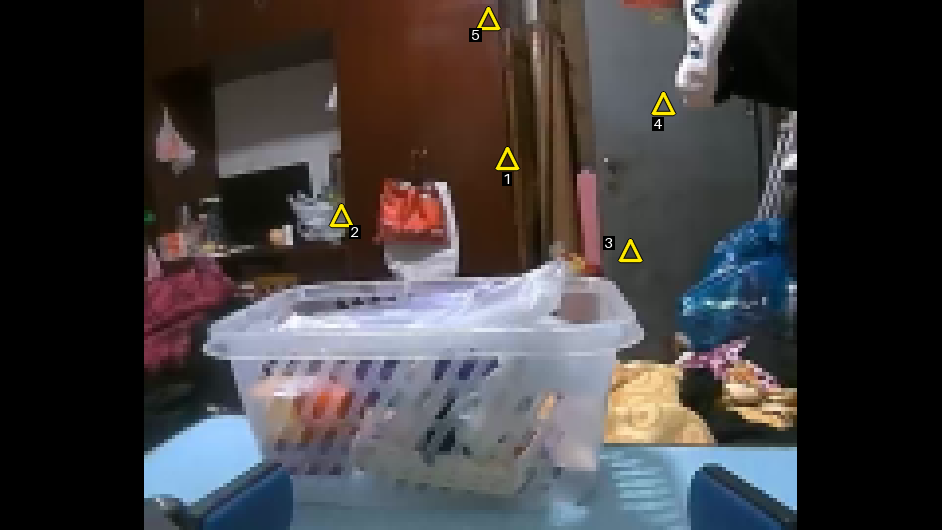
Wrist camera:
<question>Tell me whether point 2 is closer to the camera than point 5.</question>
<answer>Nope.</answer>
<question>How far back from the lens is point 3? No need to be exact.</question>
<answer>2.8m.</answer>
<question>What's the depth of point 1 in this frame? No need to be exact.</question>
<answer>2.5m.</answer>
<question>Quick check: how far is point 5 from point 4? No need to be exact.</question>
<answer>0.9m.</answer>
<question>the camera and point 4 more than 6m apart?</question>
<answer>Nope.</answer>
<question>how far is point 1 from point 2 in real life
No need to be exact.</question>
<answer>0.9m.</answer>
